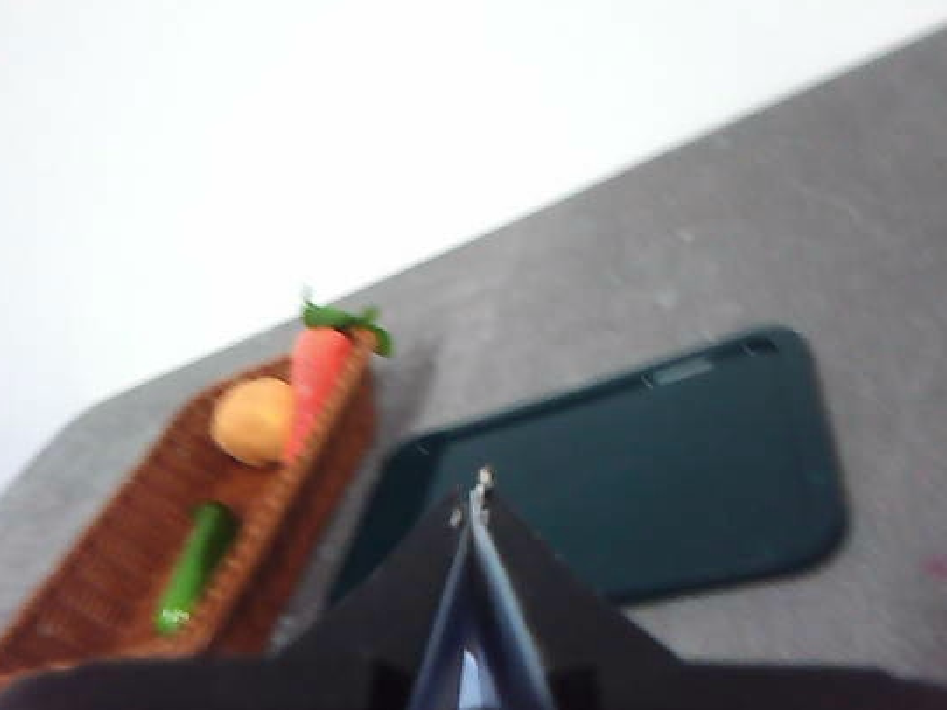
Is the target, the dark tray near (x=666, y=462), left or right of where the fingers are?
right
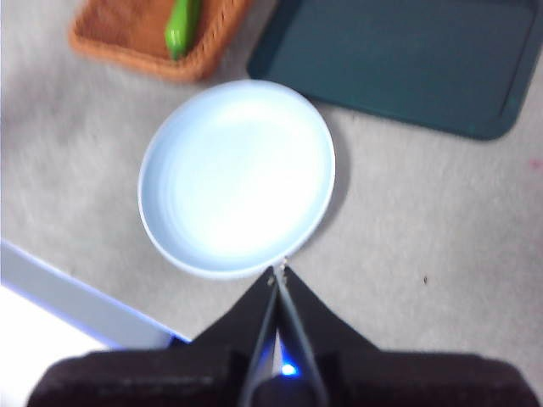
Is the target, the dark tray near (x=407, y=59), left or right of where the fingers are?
right
